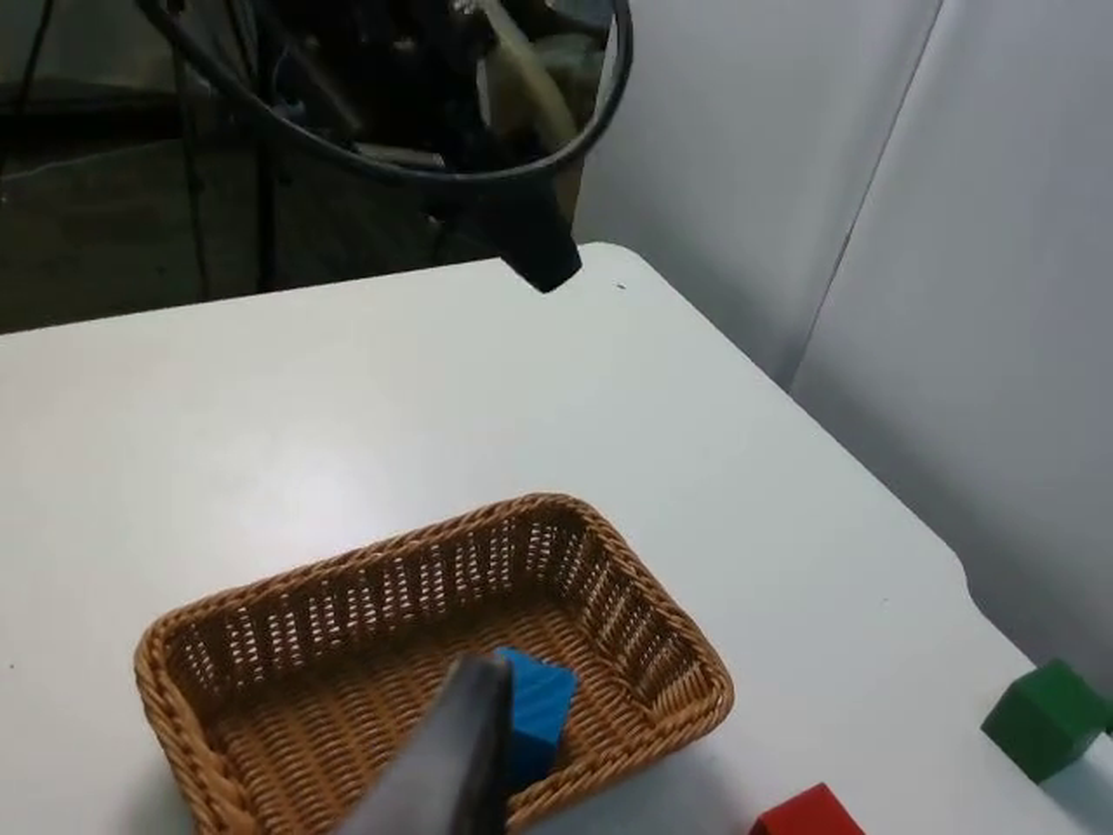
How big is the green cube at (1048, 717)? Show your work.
Real span ≈ 6.8 cm
Opposite edges: (1009, 757), (1084, 682)
Span in the image = sqrt((1084 - 1009)^2 + (757 - 682)^2) = 106 px
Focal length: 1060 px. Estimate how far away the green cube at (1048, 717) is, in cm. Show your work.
Distance = focal length * real span / span in the image = 1060 * 6.8 / 106 = 68.0 cm
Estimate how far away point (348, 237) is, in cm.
250.2
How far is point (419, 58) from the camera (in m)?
0.41
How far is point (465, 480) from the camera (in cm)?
80.0
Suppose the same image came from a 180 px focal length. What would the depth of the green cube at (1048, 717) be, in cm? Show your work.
Distance = focal length * real span / span in the image = 180 * 6.8 / 106 = 11.5 cm
